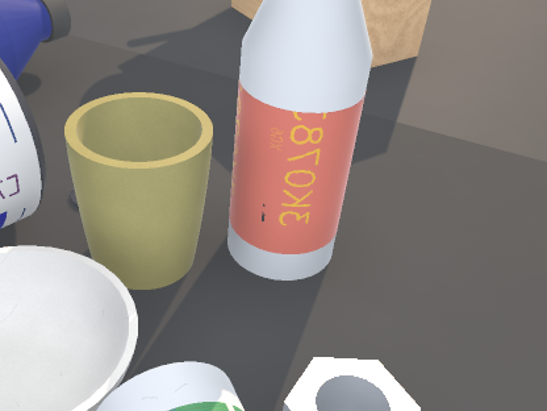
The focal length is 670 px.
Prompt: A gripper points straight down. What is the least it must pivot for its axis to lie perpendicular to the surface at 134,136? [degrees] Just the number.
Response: 86

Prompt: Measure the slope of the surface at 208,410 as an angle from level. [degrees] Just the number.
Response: 19

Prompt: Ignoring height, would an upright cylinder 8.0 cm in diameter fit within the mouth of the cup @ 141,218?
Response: nope

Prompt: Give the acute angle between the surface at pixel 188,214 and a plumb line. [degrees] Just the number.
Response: 5

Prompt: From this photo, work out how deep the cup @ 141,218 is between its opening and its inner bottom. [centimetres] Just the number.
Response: 5.7

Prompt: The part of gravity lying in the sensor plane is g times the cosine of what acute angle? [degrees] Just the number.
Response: 37

